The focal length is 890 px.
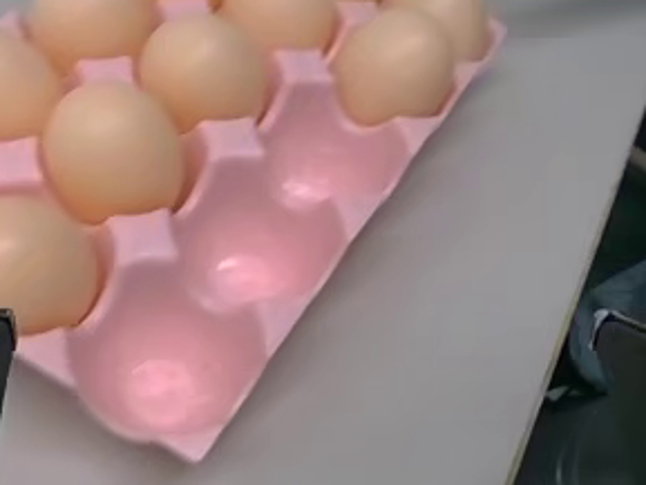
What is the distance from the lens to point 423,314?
279 mm

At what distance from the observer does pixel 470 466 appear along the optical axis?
0.24 meters

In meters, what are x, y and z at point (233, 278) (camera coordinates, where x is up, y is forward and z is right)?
(-0.011, 0.258, -0.027)

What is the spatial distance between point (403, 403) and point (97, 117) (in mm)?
117

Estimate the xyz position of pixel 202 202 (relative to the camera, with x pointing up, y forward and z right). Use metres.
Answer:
(0.011, 0.250, -0.035)

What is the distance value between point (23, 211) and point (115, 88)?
0.156ft

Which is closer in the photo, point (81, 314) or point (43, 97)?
point (81, 314)

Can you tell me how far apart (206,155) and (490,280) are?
10.5 cm

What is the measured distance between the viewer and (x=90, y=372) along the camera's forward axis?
0.21 m

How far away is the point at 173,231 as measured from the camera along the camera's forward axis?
23.2 centimetres

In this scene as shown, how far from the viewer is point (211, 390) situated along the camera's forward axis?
22.9cm

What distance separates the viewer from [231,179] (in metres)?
0.25

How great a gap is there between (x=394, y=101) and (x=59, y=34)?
0.11 metres

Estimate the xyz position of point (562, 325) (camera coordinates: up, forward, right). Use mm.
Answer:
(-27, 291, 76)

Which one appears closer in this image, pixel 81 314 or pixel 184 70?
pixel 81 314

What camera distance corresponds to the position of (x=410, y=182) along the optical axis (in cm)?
32.1

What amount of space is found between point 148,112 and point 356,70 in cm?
7.9

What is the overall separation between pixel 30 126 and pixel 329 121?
0.316ft

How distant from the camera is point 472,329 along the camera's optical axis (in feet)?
0.92

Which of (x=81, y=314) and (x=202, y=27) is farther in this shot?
(x=202, y=27)

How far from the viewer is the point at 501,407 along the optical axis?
0.26 metres
